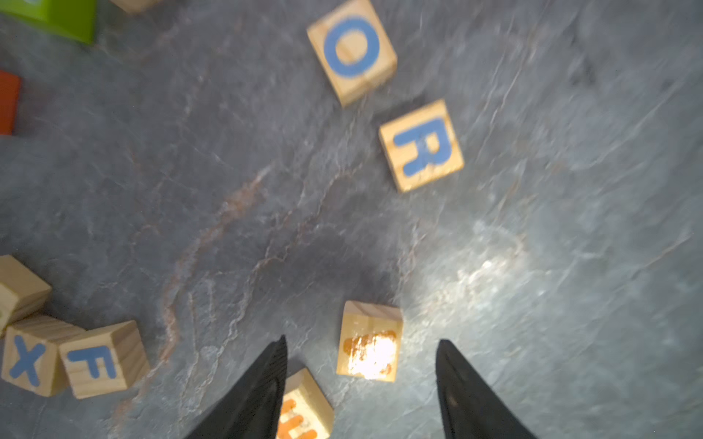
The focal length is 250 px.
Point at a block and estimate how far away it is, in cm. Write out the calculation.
Position in the image: (350, 40)
Edges: (322, 65), (386, 33)
Apparent span = √((386 - 322)² + (65 - 33)²) = 72 px
True span ≈ 3.0 cm
Depth = focal length × true span / apparent span = 250 × 3.0 / 72 = 10.4 cm
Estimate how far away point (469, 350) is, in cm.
13.2
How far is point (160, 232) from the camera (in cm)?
13.3
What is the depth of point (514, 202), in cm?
12.4
